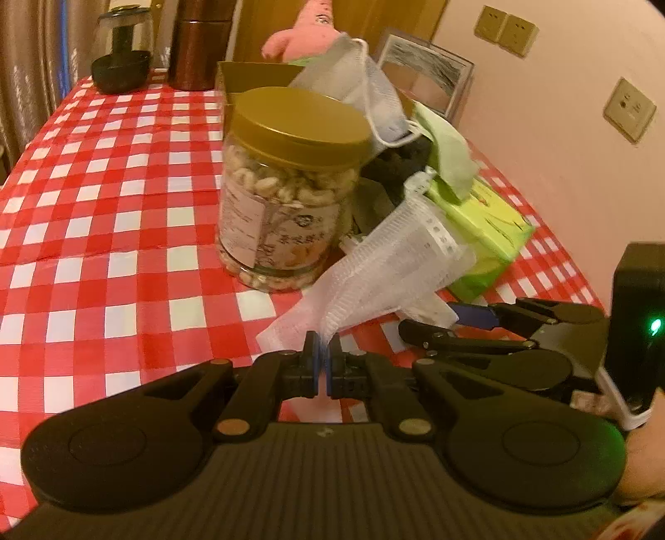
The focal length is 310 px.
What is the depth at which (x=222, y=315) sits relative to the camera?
8.84 inches

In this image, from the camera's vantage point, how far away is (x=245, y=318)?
0.229 metres

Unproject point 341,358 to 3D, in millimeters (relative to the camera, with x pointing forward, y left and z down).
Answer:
(110, -6, 35)

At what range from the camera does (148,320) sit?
202 mm

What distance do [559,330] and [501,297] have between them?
167 millimetres

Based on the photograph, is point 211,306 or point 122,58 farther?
point 122,58

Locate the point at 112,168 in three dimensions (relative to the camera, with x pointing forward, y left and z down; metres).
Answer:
(0.292, 0.251, -0.113)

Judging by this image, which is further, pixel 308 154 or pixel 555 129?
pixel 555 129

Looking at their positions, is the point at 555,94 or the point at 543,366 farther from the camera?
the point at 555,94

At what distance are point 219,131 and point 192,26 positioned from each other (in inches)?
9.10

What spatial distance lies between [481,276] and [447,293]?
45 mm

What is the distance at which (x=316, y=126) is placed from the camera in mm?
174

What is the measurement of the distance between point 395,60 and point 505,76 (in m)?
0.249

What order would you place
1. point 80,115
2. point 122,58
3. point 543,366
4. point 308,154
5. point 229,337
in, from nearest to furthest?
point 543,366 < point 308,154 < point 229,337 < point 80,115 < point 122,58

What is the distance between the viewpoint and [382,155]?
24.3 cm

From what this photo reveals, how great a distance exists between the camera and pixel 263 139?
0.162 meters

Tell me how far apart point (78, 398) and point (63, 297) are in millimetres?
88

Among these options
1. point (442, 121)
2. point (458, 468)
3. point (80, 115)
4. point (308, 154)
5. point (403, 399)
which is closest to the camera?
point (458, 468)

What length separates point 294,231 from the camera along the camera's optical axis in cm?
20.6

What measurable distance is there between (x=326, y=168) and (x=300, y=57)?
1.512ft

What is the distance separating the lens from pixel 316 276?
26.9 cm

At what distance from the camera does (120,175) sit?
28.9 centimetres

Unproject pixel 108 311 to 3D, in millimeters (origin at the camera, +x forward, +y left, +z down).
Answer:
(195, 166, 37)
